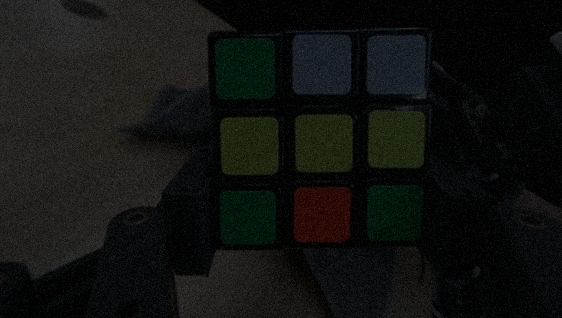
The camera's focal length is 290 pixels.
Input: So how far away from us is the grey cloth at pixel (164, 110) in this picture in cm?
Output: Estimated at 24.6 cm.
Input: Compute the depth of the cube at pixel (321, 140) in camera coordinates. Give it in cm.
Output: 8.2 cm, roughly.
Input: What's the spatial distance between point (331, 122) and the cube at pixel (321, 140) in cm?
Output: Just about 0.6 cm.
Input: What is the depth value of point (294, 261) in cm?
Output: 23.1 cm, roughly.
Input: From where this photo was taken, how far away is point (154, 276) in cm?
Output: Somewhere near 5.4 cm.
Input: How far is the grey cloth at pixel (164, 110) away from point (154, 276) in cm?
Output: The distance is about 21.7 cm.
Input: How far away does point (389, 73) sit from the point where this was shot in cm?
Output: I'd say 7.8 cm.
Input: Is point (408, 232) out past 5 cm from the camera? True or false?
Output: True
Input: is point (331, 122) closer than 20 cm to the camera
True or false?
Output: True
